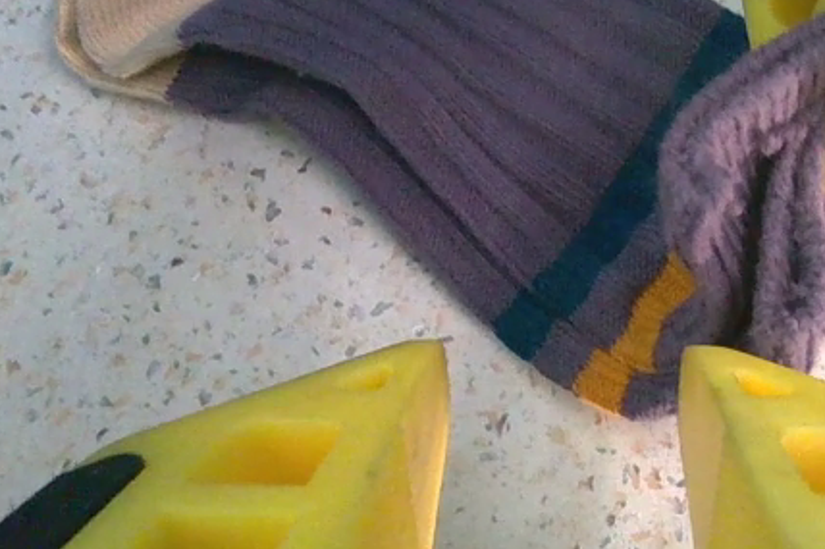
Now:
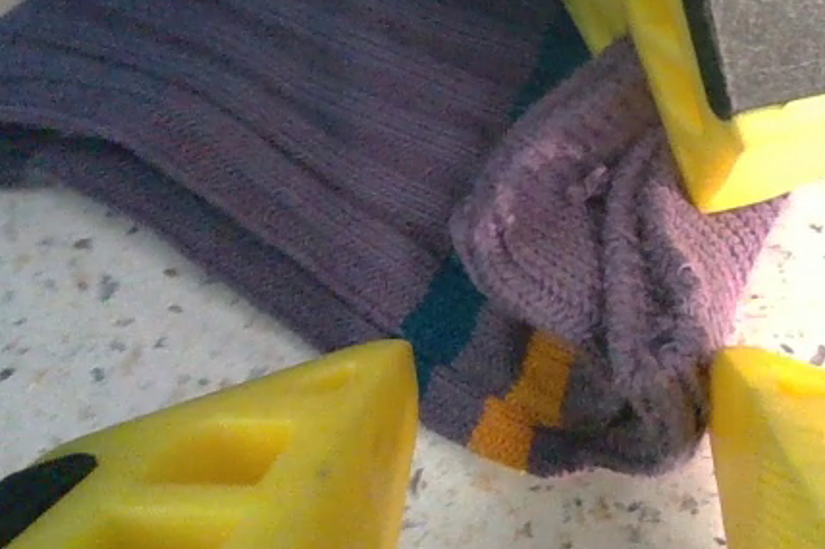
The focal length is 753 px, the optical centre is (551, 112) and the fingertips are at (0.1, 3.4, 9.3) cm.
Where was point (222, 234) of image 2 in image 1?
[395, 179]
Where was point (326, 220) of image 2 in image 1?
[487, 185]
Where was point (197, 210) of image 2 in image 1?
[380, 156]
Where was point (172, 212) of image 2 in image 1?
[356, 155]
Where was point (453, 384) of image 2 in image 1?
[568, 334]
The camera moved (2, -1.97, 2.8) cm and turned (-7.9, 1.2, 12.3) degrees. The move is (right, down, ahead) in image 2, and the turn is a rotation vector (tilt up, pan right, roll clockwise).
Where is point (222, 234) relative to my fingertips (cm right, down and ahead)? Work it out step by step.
Match in image 1: (395, 179)
Lens distortion: small
With the camera's turn undone = (395, 179) rotated by (7.9, -1.2, -12.3) degrees = (386, 109)
Shift in x = 386 - 222 = 164 px
Pixels from centre = 386 - 551 = -165 px
Depth = (focal length · move right - pixels from centre · move ahead) / shift = (753 · 2 - (-165) · 2.8) / 164 = (1506 - (-462)) / 164 = 1968 / 164 = 12.0 cm
Right of the camera = (x - centre x) · depth / focal length = (222 - 551) · 12.0 / 753 = -5.2 cm
Down from the camera = (y - centre y) · depth / focal length = (234 - 112) · 12.0 / 753 = 1.9 cm
Offset = (right, down, depth) - fingertips = (-5.2, 1.9, 12.0) - (0.1, 3.4, 9.3) = (-5.3, -1.5, 2.7) cm
Between the fingers? no
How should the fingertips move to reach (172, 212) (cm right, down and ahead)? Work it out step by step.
Match in image 1: (356, 155)
Lens distortion: small
With the camera's turn undone = (356, 155) rotated by (7.9, -1.2, -12.3) degrees = (342, 94)
Shift in x = 342 - 172 = 170 px
Pixels from centre = 342 - 551 = -209 px
Depth = (focal length · move right - pixels from centre · move ahead) / shift = (753 · 2 - (-209) · 2.8) / 170 = (1506 - (-585.2)) / 170 = 2091.2 / 170 = 12.3 cm
Right of the camera = (x - centre x) · depth / focal length = (172 - 551) · 12.3 / 753 = -6.2 cm
Down from the camera = (y - centre y) · depth / focal length = (212 - 112) · 12.3 / 753 = 1.6 cm
Offset = (right, down, depth) - fingertips = (-6.2, 1.6, 12.3) - (0.1, 3.4, 9.3) = (-6.3, -1.8, 3.0) cm
Between the fingers? no
